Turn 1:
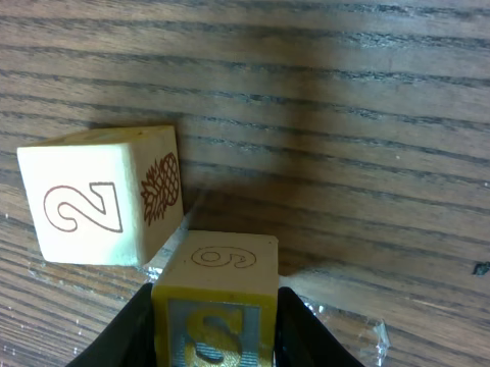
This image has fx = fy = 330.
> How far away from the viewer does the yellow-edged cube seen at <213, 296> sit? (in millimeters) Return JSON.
{"estimate_mm": 75}
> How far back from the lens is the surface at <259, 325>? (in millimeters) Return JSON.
{"estimate_mm": 76}
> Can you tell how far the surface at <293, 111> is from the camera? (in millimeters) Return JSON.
{"estimate_mm": 93}
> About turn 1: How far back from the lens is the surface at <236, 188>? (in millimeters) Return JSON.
{"estimate_mm": 102}
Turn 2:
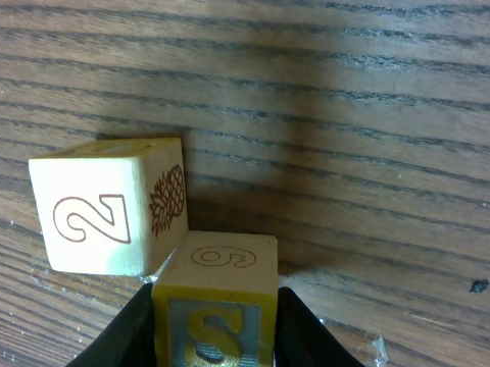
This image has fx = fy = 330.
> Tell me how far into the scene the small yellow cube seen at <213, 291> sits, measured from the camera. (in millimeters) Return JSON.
{"estimate_mm": 75}
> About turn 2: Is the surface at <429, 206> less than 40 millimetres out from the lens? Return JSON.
{"estimate": false}
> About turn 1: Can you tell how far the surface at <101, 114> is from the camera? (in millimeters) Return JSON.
{"estimate_mm": 100}
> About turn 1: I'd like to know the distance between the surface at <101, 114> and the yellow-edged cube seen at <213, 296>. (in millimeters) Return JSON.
{"estimate_mm": 65}
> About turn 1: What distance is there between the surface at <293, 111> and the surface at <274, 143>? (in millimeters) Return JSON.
{"estimate_mm": 10}
